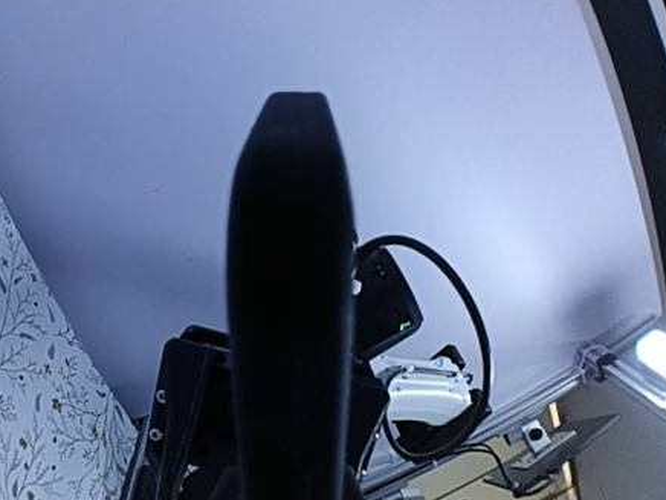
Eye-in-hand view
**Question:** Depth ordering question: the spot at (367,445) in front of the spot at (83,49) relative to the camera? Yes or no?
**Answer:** yes

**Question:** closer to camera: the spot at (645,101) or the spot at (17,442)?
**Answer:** the spot at (17,442)

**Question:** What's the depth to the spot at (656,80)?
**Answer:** ~212 centimeters

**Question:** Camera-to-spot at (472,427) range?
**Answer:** ~53 centimeters

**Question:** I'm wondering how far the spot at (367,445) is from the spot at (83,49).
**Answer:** ~64 centimeters

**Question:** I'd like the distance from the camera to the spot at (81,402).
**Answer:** ~58 centimeters

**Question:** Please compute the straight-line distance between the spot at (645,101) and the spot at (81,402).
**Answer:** ~270 centimeters

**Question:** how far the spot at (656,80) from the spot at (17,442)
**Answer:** ~273 centimeters

